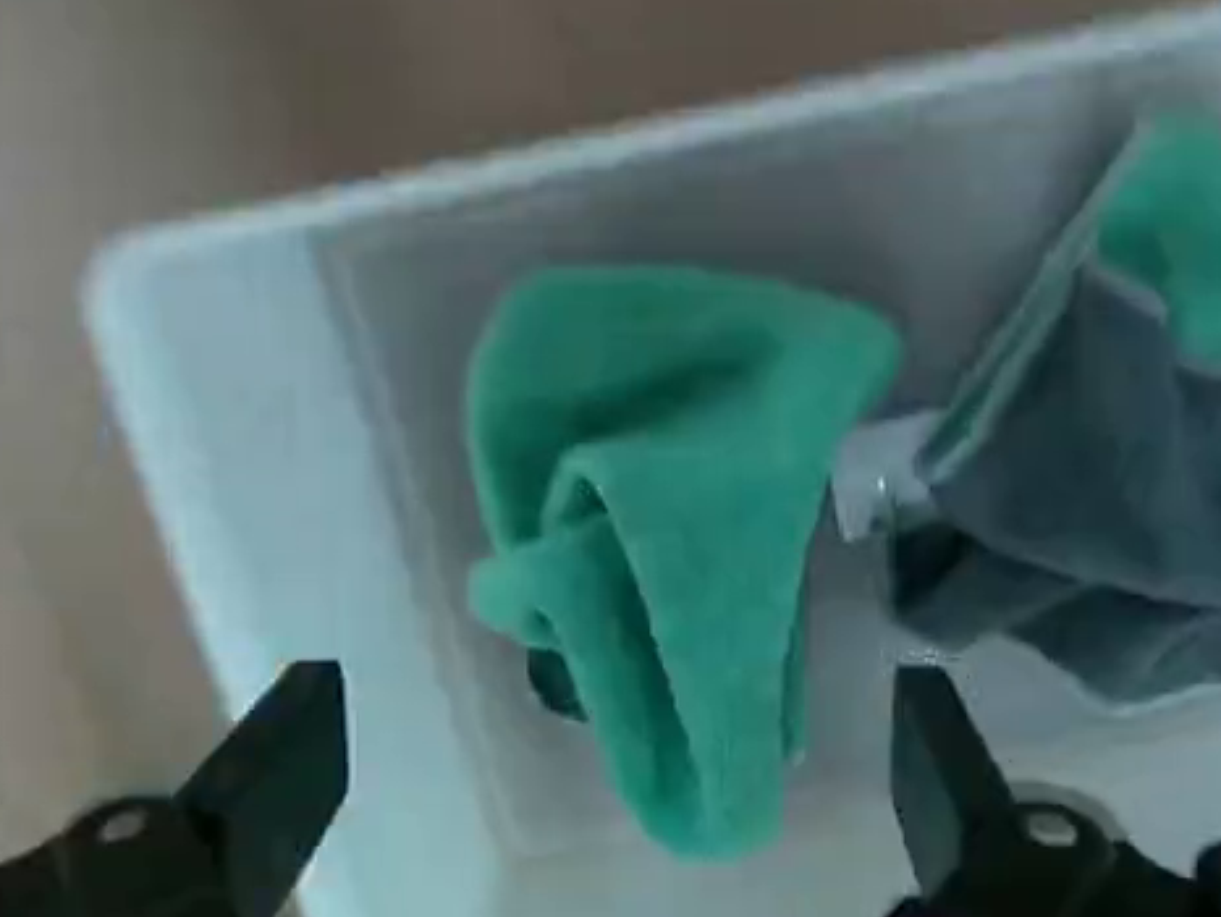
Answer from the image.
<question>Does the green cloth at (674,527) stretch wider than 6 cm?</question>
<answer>Yes.</answer>
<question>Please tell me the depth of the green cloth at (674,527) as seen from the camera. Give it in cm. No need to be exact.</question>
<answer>It's about 25 cm away.</answer>
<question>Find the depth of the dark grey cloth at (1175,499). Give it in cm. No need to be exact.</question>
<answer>It's roughly 26 cm from the lens.</answer>
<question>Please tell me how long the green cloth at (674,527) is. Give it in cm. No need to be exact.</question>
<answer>12 cm end to end.</answer>
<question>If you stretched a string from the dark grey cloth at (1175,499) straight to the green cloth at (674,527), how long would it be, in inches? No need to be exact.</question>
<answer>My estimate is 5 in.</answer>
